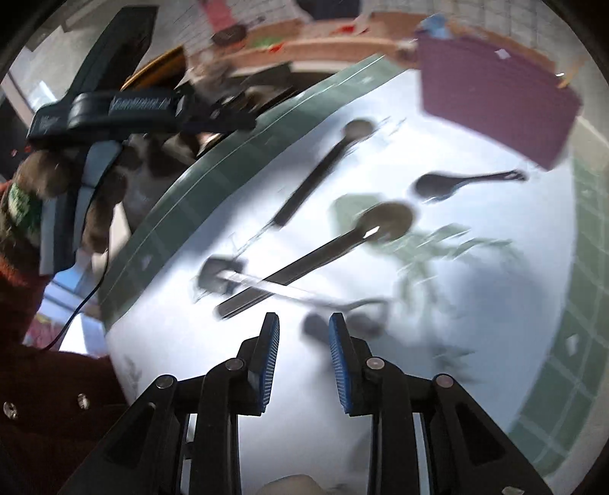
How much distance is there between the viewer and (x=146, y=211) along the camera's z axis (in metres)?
0.26

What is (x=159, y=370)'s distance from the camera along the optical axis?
0.502 ft

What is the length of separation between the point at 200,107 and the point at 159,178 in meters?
0.22

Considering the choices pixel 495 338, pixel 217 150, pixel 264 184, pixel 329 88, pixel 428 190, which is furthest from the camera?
pixel 329 88

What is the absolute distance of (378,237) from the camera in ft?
0.52

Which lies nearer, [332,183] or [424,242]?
[424,242]

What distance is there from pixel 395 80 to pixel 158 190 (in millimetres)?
387

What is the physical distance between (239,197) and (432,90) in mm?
238

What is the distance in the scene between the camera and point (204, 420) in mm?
49

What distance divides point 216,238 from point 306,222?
83 mm

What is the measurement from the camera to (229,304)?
16.6 cm

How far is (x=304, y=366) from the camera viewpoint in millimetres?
133

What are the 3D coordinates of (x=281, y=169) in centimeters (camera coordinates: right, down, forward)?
(-2.2, -8.7, 21.7)

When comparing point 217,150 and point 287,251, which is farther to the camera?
point 217,150

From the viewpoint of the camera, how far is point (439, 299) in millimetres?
128

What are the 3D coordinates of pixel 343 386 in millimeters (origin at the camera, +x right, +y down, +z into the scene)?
(14, 46, 75)

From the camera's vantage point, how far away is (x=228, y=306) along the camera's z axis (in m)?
0.17

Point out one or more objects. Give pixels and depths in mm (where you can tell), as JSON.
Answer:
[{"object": "metal spatula", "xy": [267, 284], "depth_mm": 165}, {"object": "purple utensil holder", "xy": [495, 103]}]
